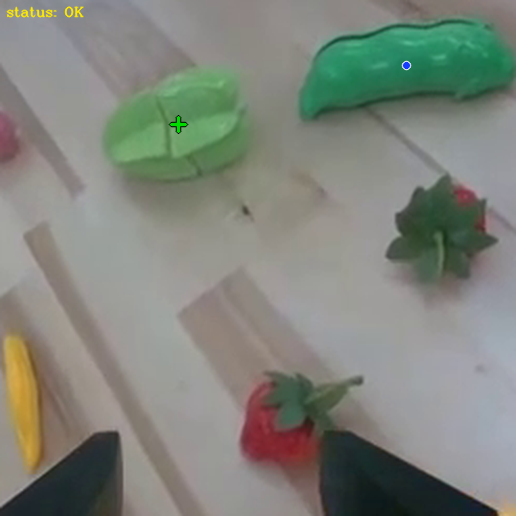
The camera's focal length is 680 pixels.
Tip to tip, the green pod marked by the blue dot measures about 8.7 cm.
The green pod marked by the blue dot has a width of 3.3 cm.
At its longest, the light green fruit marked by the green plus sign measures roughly 7.2 cm.
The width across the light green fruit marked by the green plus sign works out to 4.6 cm.
